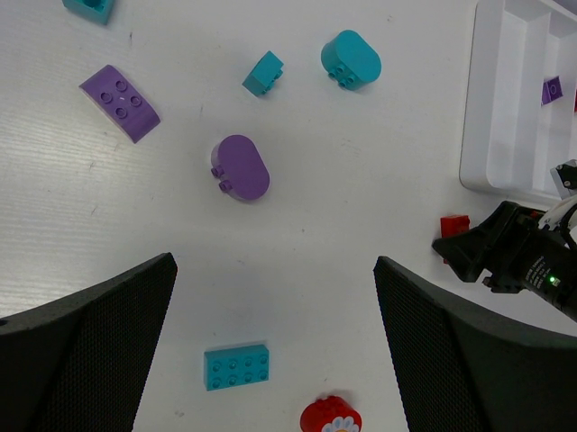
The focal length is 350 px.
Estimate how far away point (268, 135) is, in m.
0.365
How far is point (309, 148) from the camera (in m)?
0.385
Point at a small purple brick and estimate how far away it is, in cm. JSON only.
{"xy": [109, 89], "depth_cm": 28.8}
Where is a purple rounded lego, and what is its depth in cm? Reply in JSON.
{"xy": [239, 166], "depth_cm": 32.4}
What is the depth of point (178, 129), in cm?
33.0
